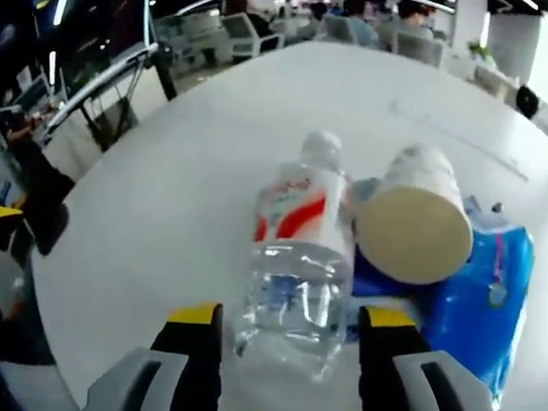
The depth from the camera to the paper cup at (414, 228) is 3 in.
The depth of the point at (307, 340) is 3 in.
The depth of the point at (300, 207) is 4 in.
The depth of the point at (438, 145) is 9 in.
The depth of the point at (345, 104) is 12 in.
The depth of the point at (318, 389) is 4 in.
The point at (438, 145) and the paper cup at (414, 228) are 9 in apart.
